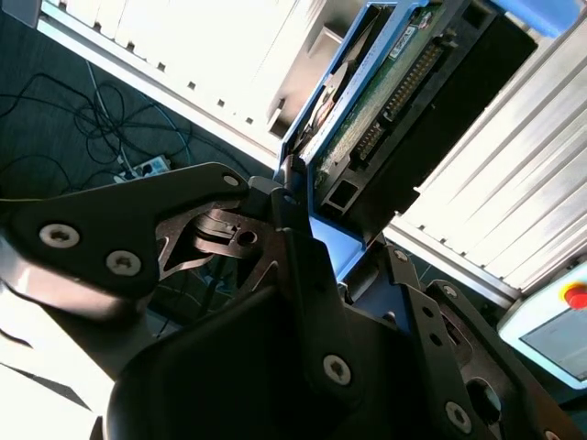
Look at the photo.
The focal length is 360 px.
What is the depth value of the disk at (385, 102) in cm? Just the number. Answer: 11.9
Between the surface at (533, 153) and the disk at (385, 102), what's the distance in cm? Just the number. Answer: 43.0
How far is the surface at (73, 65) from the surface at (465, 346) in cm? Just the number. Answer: 149.4
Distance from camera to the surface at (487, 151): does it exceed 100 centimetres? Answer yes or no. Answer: no
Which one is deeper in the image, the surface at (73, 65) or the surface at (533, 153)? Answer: surface at (73, 65)
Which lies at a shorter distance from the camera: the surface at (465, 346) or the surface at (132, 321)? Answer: surface at (132, 321)
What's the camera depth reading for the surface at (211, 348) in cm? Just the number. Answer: 6.6
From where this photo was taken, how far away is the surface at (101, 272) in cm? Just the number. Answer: 6.6
